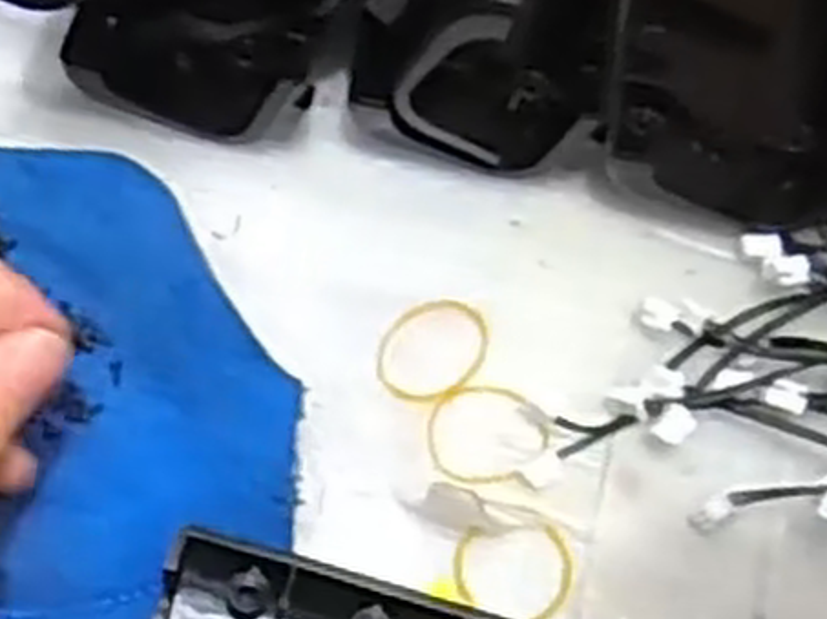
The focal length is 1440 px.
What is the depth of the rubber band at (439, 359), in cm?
38.0
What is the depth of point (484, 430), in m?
0.37
